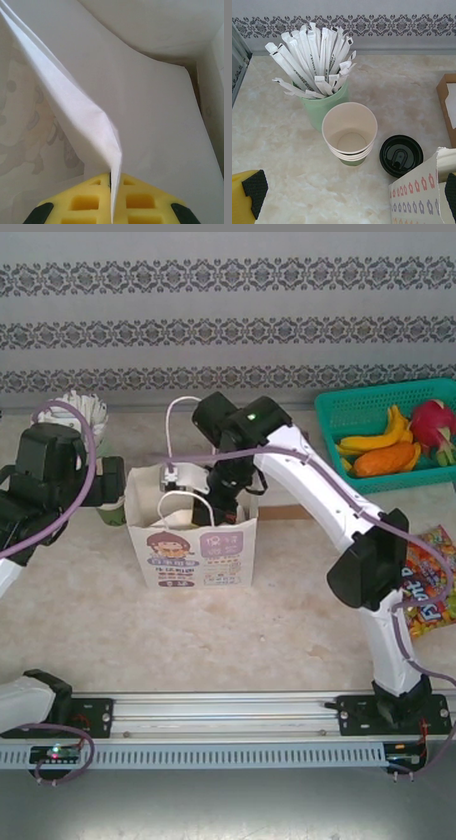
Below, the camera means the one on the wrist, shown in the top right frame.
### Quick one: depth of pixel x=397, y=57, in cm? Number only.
56.4

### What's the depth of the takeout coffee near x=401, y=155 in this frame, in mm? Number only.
394

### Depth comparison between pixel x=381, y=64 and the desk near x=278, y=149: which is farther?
pixel x=381, y=64

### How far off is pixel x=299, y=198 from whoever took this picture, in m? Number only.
0.391

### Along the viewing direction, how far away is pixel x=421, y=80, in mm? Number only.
517

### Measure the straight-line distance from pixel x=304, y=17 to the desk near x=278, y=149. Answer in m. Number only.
0.369

